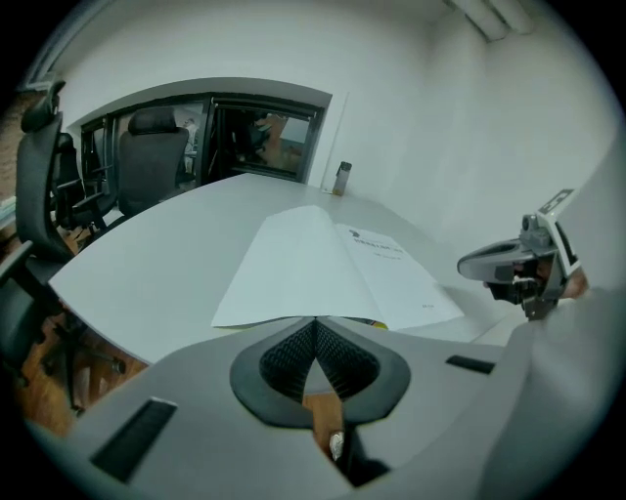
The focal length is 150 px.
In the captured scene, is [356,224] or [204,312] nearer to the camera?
[204,312]

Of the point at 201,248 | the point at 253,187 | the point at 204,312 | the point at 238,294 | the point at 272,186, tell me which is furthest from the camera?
the point at 272,186

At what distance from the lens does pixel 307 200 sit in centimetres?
54.0

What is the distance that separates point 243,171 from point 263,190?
128.7 cm

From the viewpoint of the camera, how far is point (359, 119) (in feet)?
2.461

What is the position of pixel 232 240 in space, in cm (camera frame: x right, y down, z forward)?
(-12.8, -0.9, 21.4)

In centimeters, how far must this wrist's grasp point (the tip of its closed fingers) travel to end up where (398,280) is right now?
16.9

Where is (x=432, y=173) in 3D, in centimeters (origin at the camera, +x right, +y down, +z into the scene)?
(66.2, -41.0, 64.2)

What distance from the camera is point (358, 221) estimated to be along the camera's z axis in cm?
46.5

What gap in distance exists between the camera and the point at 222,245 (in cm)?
19.7

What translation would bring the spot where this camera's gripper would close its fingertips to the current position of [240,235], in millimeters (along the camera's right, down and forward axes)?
(-131, -71, 121)

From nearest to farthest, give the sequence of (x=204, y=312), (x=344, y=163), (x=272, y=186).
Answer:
(x=204, y=312) < (x=272, y=186) < (x=344, y=163)

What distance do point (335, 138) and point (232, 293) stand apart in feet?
3.346

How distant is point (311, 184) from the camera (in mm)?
935

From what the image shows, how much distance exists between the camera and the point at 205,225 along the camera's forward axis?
0.230 metres

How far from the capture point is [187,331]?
3.55 inches

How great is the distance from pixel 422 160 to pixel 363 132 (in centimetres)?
41.3

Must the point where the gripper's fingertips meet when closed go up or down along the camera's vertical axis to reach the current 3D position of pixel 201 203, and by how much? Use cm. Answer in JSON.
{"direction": "up", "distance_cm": 15.8}

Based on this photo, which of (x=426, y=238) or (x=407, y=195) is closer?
(x=426, y=238)

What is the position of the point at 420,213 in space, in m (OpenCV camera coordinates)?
(0.605, -0.190, 0.728)

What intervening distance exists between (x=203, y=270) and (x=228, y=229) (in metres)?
0.104

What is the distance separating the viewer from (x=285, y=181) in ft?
2.741

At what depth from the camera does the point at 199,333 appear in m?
0.093

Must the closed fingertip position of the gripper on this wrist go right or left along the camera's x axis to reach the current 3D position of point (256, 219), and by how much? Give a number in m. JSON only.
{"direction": "left", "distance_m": 0.129}

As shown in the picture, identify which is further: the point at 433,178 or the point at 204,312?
the point at 433,178

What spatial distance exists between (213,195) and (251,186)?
21.7 centimetres

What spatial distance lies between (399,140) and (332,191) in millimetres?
636
